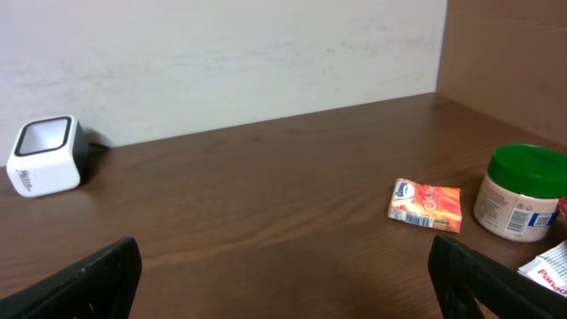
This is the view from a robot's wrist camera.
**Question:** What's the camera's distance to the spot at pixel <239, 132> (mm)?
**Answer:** Depth: 598 mm.

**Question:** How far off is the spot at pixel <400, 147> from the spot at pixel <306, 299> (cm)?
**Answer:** Just about 32.4 cm.

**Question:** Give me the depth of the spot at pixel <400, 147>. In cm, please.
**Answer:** That's 48.8 cm.

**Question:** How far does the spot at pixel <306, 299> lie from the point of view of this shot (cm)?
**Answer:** 26.4 cm from the camera.

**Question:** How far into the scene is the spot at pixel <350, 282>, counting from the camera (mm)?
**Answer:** Roughly 276 mm from the viewpoint.

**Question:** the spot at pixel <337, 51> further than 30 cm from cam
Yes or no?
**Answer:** yes

